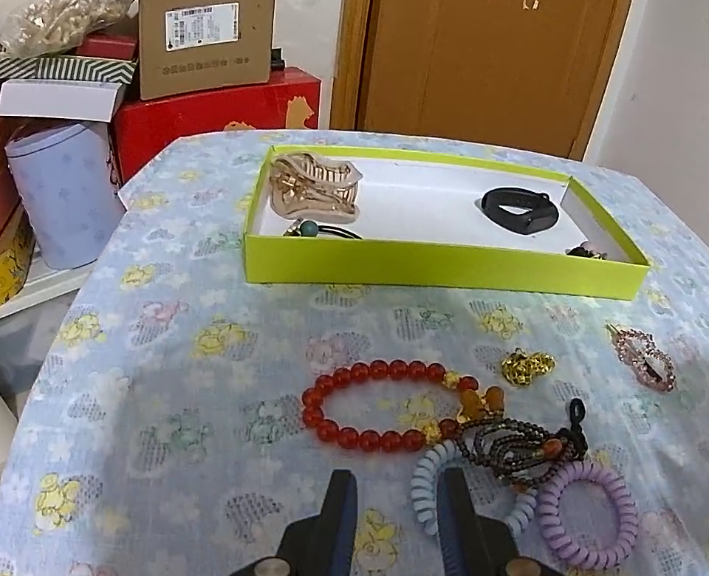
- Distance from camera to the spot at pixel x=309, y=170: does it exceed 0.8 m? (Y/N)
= N
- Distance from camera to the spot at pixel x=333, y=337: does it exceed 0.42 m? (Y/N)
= N
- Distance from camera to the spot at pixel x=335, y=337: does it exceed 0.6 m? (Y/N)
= N
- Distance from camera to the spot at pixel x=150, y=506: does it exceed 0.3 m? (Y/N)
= N
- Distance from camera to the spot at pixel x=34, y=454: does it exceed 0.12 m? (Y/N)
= Y
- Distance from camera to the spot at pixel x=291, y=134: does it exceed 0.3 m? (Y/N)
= Y
